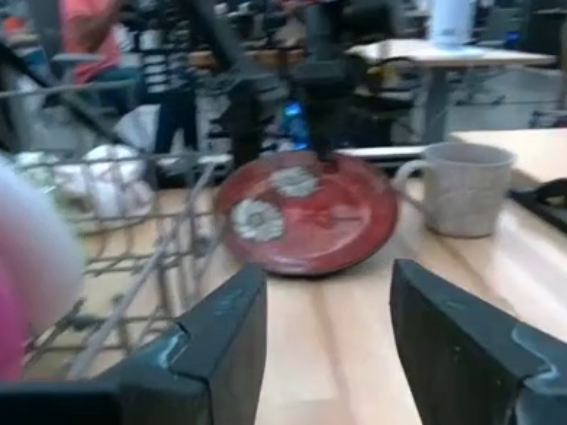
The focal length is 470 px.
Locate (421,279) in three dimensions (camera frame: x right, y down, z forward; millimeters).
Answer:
(27, 13, 92)

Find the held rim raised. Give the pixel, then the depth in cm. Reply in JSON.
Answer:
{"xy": [319, 157], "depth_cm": 58.2}

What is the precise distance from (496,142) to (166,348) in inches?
40.18

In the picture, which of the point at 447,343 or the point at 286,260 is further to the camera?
the point at 286,260

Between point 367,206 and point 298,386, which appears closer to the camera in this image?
point 298,386

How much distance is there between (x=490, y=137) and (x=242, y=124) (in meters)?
0.605

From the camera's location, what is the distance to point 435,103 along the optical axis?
8.965 feet

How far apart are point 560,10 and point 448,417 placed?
4527 millimetres

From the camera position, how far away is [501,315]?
76 millimetres

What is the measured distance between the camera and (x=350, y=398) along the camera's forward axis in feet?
1.047

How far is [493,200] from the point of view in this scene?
53.8cm

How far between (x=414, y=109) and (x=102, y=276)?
272.6 cm

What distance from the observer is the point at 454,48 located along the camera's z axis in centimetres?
234.0

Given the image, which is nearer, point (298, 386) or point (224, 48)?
point (298, 386)

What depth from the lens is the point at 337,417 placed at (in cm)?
30.4

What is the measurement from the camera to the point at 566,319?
1.306ft

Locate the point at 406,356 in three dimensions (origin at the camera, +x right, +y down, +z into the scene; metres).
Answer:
(0.025, 0.029, 0.095)

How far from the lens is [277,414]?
0.306m
